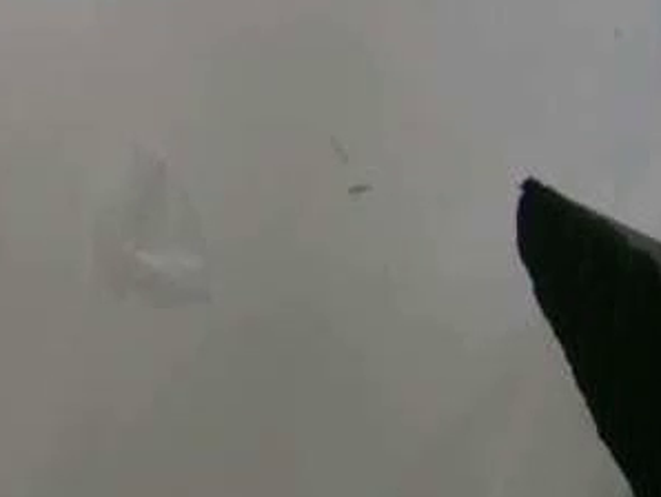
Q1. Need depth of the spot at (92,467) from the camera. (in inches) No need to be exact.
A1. The spot at (92,467) sits 18 in from the camera.

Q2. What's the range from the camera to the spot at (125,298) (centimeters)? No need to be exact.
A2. Relative to the camera, the spot at (125,298) sits at a depth of 43 cm.

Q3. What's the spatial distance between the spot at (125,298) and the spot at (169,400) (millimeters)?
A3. A string stretched from the spot at (125,298) to the spot at (169,400) would measure 56 mm.

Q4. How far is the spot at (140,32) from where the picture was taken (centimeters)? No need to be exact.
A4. Relative to the camera, the spot at (140,32) sits at a depth of 40 cm.

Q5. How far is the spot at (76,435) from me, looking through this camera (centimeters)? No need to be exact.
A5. The depth of the spot at (76,435) is 44 cm.

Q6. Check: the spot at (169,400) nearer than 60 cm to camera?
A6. Yes

